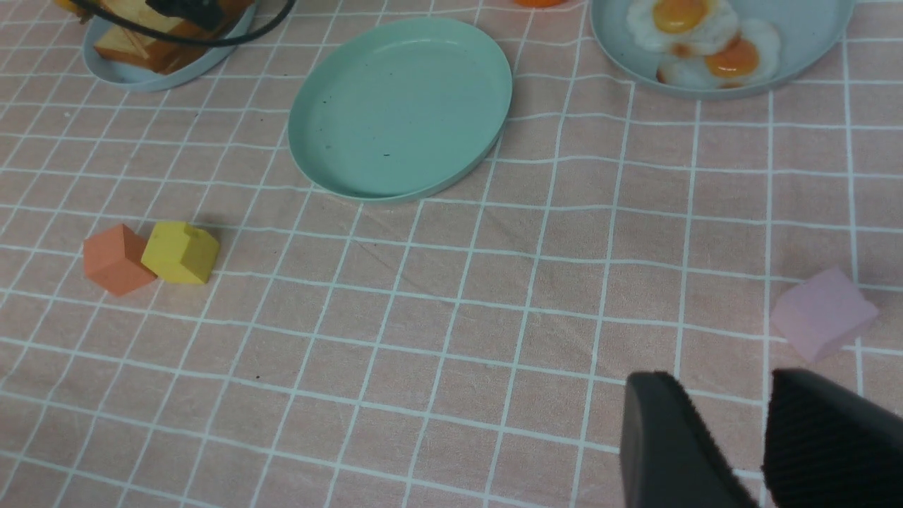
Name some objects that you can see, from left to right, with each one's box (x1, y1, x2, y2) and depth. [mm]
orange block: [83, 224, 156, 296]; 481 mm
gray plate: [83, 4, 257, 92]; 638 mm
bread slice: [95, 0, 254, 74]; 594 mm
yellow block: [141, 222, 219, 284]; 470 mm
light blue plate: [288, 18, 512, 202]; 530 mm
fried egg: [656, 19, 781, 90]; 463 mm
pink block: [770, 267, 878, 363]; 340 mm

